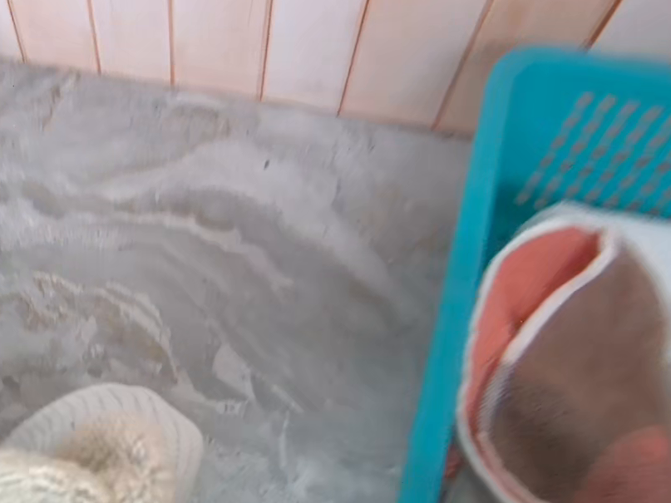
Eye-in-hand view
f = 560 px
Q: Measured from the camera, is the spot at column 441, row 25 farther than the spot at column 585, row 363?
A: yes
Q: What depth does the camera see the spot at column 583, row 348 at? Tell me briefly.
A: Close to 33.0 centimeters.
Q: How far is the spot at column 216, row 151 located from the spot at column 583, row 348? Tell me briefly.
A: Roughly 25.4 centimeters in a straight line.
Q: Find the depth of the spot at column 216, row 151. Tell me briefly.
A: Roughly 43.3 centimeters from the viewpoint.
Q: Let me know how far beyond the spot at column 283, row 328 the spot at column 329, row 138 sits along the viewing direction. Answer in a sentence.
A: The spot at column 329, row 138 is farther by 8.2 centimeters.
